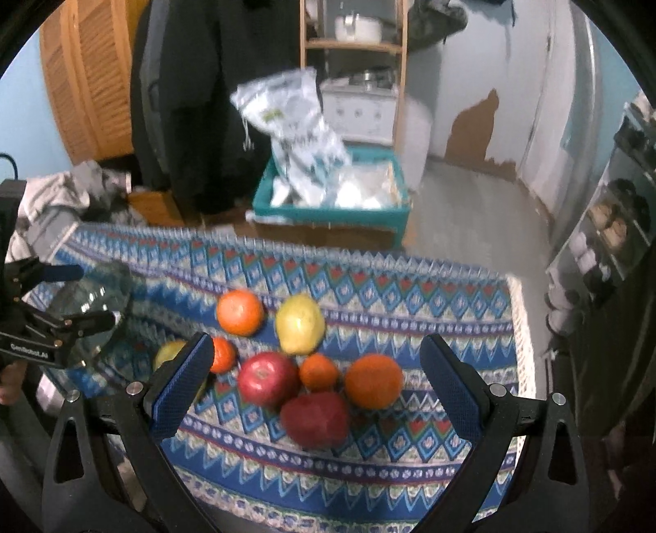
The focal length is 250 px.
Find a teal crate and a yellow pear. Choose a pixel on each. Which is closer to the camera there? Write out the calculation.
Teal crate: pixel (392, 219), depth: about 53.0 cm
Yellow pear: pixel (299, 319), depth: about 29.4 cm
Depths: 29.4 < 53.0
Closer to the camera: yellow pear
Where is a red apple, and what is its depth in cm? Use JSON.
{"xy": [267, 380], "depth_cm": 24.9}
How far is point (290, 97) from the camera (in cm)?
52.3
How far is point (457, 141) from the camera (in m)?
1.280
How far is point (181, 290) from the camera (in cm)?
36.7
